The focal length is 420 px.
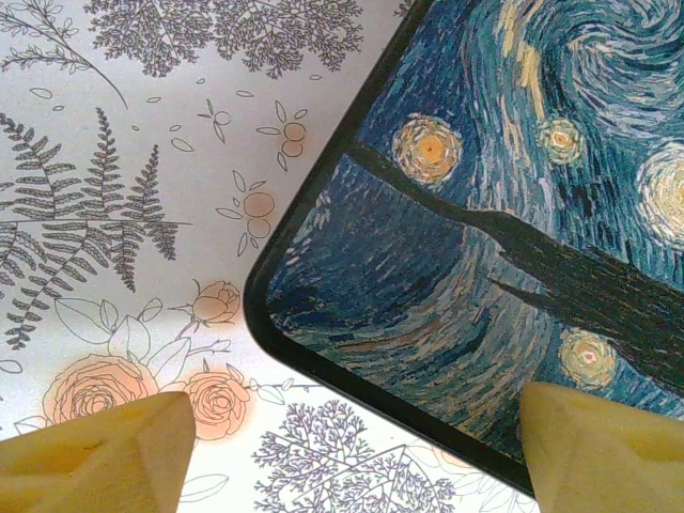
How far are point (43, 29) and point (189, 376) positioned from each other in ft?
0.52

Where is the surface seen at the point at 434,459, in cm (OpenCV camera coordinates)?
(3.7, 8.5, 17.3)

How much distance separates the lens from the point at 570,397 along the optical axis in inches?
3.20

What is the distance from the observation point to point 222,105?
0.598ft

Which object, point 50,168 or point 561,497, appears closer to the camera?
point 561,497

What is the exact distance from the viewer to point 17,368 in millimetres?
154

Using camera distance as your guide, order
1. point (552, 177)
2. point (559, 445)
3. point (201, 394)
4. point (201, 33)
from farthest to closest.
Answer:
point (201, 33) → point (201, 394) → point (552, 177) → point (559, 445)

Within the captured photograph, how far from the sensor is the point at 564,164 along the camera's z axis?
4.21 inches

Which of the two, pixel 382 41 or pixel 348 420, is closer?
pixel 348 420

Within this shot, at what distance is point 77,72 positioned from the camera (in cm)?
17.5

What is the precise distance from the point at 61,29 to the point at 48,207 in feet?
0.26

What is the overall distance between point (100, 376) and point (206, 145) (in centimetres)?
10.2

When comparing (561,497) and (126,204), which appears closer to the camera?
(561,497)

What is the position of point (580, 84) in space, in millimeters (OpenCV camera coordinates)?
(65, -48, 114)

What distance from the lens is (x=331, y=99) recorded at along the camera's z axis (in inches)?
7.50

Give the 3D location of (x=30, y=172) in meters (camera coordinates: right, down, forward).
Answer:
(-0.127, -0.034, 0.166)

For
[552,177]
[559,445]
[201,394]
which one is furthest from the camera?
[201,394]

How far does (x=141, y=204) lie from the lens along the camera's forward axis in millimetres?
170

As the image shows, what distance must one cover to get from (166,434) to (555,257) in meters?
0.10

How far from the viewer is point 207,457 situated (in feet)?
0.53

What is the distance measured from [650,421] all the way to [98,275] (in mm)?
178

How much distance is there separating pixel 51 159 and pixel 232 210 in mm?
75

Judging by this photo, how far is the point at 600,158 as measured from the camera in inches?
4.26
